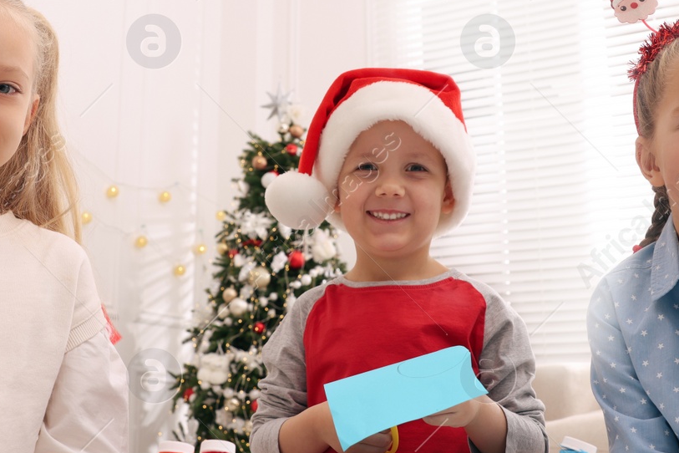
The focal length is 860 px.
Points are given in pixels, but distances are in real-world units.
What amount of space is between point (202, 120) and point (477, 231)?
1588mm

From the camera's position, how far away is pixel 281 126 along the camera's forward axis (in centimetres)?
386

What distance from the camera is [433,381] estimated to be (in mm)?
862

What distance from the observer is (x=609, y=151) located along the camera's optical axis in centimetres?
382

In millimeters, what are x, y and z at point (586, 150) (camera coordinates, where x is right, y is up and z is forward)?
(1110, 345, 3864)

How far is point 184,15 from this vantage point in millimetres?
4508

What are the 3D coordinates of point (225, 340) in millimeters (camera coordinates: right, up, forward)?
(-468, -468, 3517)

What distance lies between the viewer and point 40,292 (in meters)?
1.28

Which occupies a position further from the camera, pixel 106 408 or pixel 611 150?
pixel 611 150

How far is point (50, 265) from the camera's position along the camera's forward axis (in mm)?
1326

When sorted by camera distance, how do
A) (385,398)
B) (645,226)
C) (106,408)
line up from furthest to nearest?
(645,226), (106,408), (385,398)

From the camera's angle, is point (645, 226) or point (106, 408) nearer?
point (106, 408)

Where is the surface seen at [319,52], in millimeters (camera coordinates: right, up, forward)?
(-109, 933, 4559)

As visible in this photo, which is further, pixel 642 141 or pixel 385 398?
pixel 642 141

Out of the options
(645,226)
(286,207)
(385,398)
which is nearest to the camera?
(385,398)

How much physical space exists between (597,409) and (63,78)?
8.42 ft

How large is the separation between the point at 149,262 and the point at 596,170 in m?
2.08

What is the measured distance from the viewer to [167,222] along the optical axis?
416cm

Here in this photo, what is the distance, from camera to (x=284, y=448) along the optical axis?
3.88 ft

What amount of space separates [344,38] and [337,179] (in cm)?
315

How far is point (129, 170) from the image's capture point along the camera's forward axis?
397 cm

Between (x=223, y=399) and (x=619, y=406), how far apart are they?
2.41 m

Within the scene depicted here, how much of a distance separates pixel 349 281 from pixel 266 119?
10.5ft
